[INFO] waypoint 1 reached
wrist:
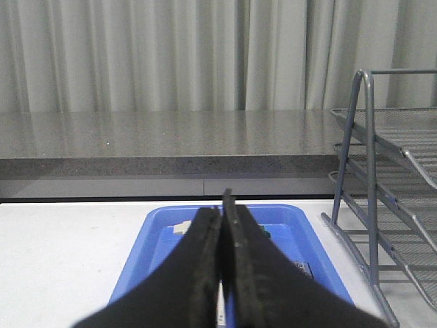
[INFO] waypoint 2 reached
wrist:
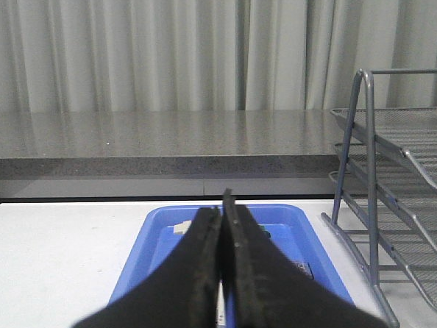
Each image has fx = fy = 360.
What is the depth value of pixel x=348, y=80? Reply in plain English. I'd estimate 1332 mm.
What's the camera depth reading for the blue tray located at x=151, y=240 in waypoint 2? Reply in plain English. It's 557 mm away.
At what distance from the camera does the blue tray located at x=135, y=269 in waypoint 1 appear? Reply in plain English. The blue tray located at x=135, y=269 in waypoint 1 sits about 470 mm away.
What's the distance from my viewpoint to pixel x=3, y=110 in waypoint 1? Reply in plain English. About 1332 mm.
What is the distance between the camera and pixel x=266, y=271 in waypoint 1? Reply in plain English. I'd estimate 78 mm.
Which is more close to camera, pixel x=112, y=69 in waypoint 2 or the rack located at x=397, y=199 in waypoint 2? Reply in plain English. Pretty sure it's the rack located at x=397, y=199 in waypoint 2.
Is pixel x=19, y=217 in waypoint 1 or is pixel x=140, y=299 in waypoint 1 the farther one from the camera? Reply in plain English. Pixel x=19, y=217 in waypoint 1, it's more distant.
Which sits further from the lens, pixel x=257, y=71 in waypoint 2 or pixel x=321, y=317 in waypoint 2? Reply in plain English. I'd go with pixel x=257, y=71 in waypoint 2.
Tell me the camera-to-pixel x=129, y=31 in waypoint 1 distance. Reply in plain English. About 1274 mm.
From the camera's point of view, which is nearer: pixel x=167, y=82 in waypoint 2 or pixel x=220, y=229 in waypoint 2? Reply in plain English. Pixel x=220, y=229 in waypoint 2 is nearer.
